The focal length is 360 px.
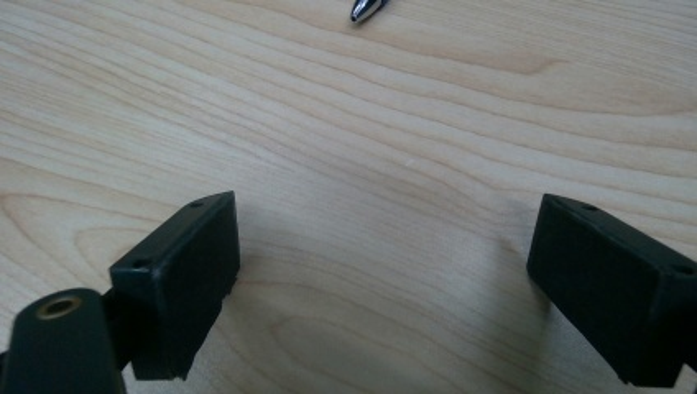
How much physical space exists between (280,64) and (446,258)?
95 mm

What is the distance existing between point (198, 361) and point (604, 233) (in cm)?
9.7

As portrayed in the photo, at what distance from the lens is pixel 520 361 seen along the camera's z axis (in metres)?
0.090

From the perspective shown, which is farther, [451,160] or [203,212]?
[451,160]

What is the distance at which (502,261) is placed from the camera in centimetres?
10.1

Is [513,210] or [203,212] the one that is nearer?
[203,212]

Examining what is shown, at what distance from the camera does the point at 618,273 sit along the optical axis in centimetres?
6.5

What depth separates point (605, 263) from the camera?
6.8 centimetres

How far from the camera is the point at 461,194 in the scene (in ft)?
0.365

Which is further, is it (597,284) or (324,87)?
(324,87)

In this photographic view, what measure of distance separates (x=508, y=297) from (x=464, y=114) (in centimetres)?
6.4

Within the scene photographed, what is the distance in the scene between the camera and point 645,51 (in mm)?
140

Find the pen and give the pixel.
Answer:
(365, 9)

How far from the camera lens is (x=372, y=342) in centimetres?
9.2

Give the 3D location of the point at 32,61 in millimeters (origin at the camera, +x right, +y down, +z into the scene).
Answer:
(-125, -53, 140)

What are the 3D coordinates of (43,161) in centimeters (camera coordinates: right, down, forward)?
(-10.2, -1.2, 11.9)

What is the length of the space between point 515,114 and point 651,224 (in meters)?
0.053

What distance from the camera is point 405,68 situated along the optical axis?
5.38 inches
